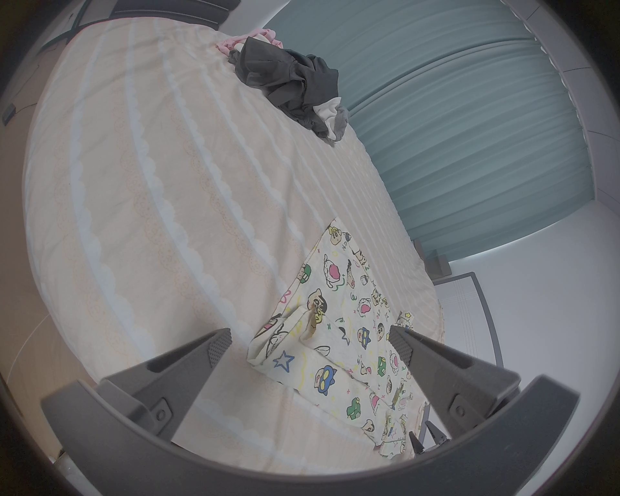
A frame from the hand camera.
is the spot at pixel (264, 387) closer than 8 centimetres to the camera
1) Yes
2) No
2
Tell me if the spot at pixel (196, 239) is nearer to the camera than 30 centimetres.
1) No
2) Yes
2
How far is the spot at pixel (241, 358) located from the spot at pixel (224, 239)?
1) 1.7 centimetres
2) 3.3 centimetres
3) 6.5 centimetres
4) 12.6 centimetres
4
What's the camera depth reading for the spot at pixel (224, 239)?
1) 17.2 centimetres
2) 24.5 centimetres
1
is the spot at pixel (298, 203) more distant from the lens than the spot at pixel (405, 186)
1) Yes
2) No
2
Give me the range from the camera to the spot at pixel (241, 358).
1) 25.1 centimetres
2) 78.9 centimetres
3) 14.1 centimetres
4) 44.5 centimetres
3
